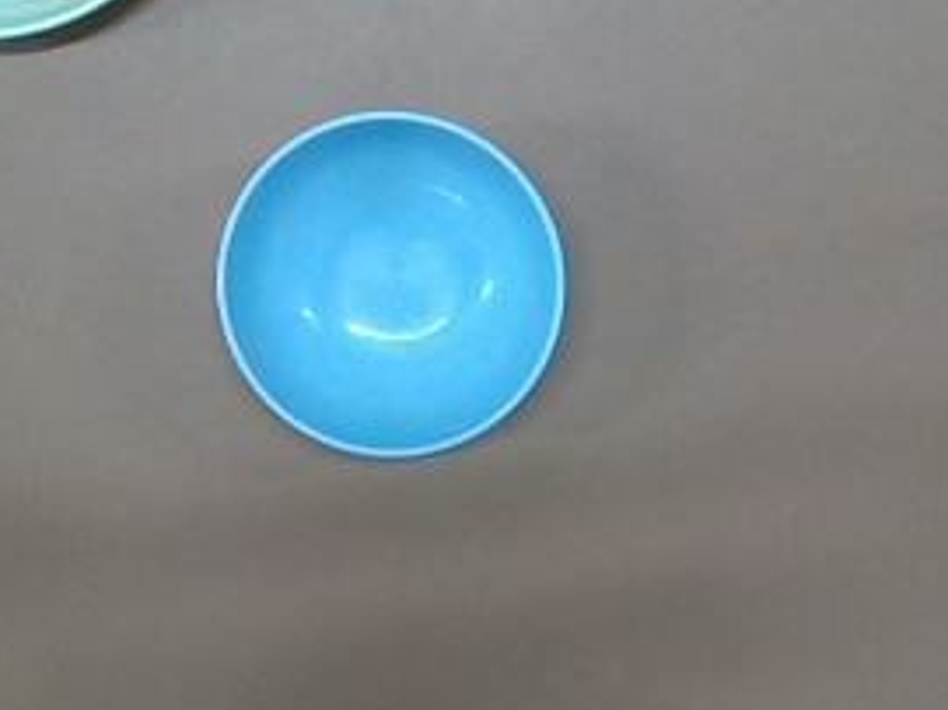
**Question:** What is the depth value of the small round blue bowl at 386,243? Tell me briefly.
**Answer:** Depth: 562 mm.

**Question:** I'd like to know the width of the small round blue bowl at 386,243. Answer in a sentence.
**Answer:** That'd be about 136 mm.

